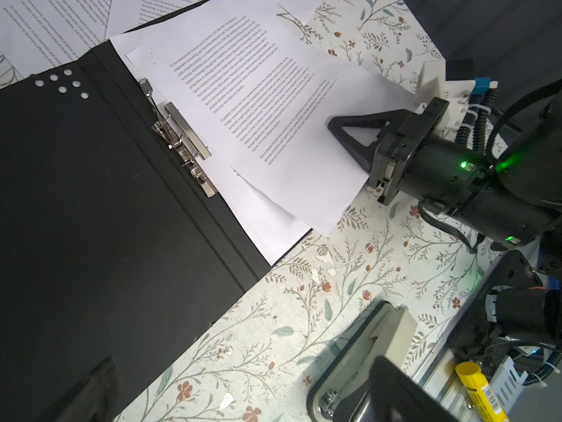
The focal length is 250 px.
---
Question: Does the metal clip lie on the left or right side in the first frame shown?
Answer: left

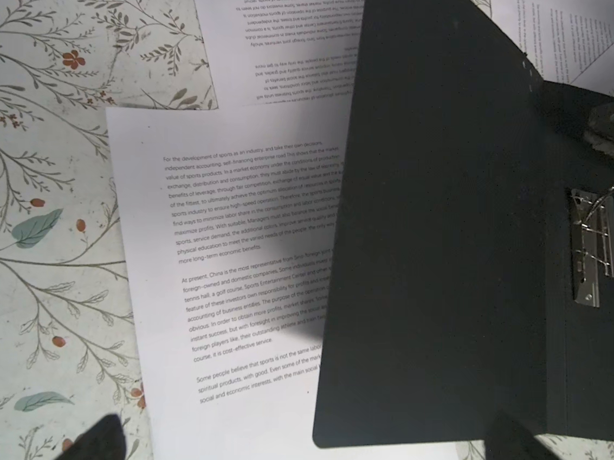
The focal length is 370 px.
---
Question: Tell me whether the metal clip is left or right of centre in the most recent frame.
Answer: right

